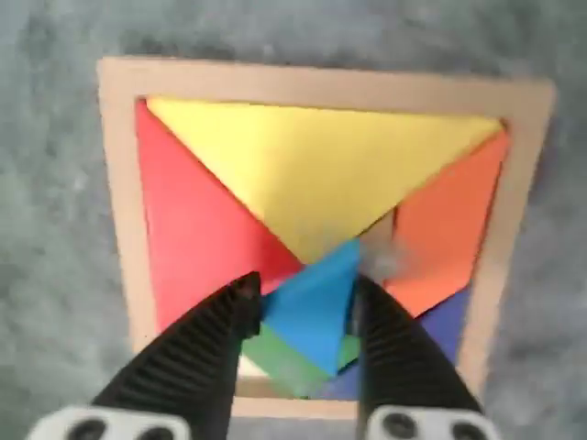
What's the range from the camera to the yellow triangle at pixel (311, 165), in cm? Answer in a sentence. The yellow triangle at pixel (311, 165) appears at a camera distance of 12 cm.
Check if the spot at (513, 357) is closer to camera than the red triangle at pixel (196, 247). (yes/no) No.
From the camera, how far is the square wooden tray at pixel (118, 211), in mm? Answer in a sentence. The distance between the lens and the square wooden tray at pixel (118, 211) is 124 mm.
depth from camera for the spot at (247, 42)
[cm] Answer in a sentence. The spot at (247, 42) sits 12 cm from the camera.
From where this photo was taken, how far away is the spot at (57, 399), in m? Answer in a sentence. Relative to the camera, the spot at (57, 399) sits at a depth of 0.17 m.
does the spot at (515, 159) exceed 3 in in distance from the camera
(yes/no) Yes.
